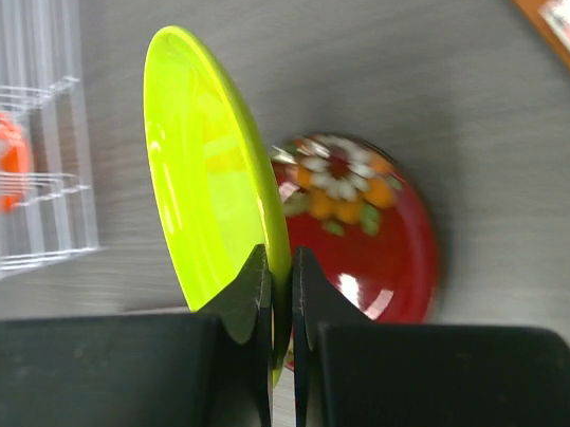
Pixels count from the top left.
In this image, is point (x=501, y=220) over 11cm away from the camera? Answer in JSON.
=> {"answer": true}
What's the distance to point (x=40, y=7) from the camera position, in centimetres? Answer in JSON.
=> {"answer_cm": 49.6}
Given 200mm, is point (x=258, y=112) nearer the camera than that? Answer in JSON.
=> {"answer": false}
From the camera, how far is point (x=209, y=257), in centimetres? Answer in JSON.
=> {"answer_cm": 22.0}
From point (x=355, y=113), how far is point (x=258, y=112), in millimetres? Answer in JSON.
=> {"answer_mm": 80}
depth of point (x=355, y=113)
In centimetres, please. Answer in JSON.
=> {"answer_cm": 26.2}
